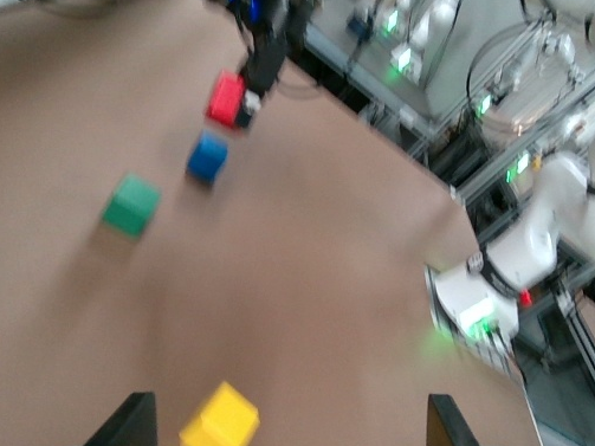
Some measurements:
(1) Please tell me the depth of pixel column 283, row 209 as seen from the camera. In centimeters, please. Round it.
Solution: Somewhere near 86 centimeters.
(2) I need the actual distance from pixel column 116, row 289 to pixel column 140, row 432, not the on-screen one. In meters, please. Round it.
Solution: About 0.43 meters.
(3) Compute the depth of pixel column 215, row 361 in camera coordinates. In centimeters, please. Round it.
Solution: Close to 55 centimeters.
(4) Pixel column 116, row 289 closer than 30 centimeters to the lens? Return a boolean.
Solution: false
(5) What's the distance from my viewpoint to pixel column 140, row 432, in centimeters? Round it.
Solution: That's 14 centimeters.
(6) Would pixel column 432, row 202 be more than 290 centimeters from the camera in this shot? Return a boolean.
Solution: false
